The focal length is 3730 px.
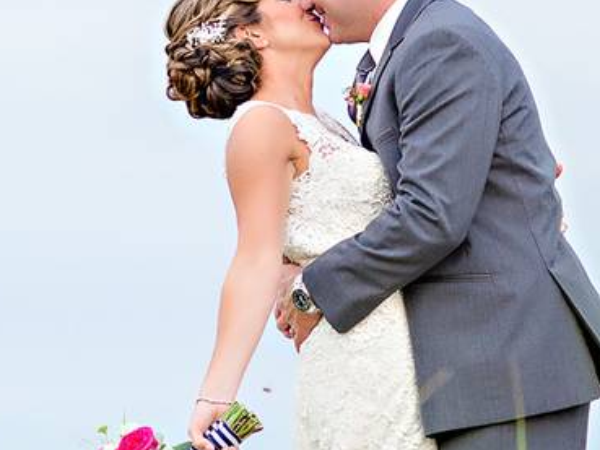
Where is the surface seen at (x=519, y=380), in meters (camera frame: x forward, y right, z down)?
(9.48, 0.56, 0.40)

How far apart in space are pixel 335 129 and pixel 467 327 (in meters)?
1.05

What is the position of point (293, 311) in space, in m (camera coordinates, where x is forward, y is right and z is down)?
(10.03, -0.02, 0.23)

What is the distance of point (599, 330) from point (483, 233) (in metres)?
0.44

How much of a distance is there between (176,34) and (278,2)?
0.98 ft

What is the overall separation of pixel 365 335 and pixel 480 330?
345 mm

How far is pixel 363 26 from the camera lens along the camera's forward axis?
10194mm

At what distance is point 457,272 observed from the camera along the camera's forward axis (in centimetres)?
960

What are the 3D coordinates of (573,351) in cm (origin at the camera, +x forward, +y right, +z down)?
(967, 71, 33)

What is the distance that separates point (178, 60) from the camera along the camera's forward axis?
33.0ft

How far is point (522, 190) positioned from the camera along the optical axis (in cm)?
967

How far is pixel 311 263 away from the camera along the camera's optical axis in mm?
9703

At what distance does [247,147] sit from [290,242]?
0.96ft

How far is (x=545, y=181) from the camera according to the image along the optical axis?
9792 millimetres

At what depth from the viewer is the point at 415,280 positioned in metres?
9.72

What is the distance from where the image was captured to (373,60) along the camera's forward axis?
10.5m

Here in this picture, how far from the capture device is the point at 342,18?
10132 mm

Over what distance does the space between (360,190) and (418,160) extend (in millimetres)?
428
